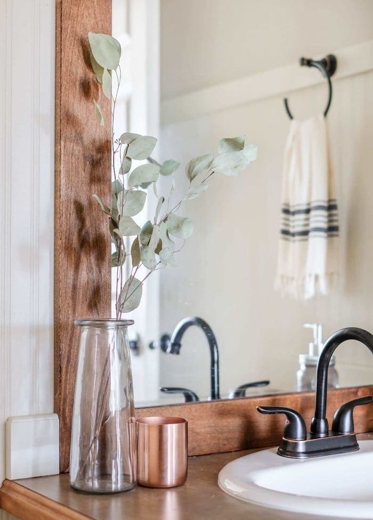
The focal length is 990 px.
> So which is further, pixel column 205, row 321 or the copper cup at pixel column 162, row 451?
Pixel column 205, row 321.
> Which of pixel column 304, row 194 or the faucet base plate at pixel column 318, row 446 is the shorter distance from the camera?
The faucet base plate at pixel column 318, row 446.
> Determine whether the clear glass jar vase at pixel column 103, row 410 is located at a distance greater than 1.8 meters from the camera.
No.
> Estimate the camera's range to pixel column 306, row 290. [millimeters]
Around 1720 millimeters.
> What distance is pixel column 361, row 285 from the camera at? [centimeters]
Around 176.6 centimeters.
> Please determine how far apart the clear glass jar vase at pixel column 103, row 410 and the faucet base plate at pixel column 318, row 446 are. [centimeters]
Around 35.1 centimeters.
